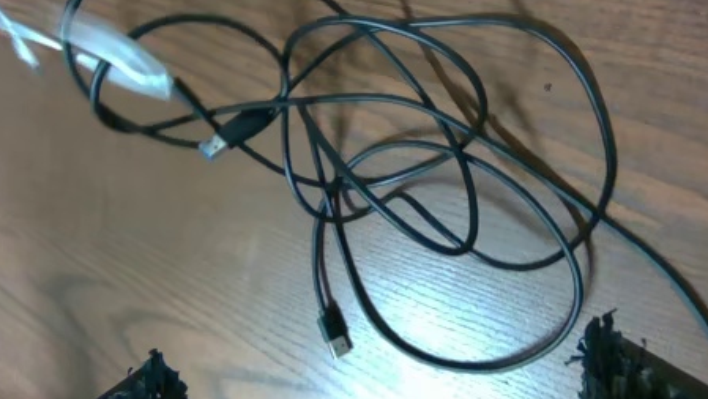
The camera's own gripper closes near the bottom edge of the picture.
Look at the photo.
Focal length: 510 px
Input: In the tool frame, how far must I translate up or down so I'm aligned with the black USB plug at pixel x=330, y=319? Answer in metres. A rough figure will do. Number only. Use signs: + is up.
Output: -0.15
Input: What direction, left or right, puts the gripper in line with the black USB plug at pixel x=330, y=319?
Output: left
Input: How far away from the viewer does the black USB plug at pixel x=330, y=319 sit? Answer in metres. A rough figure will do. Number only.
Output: 0.36
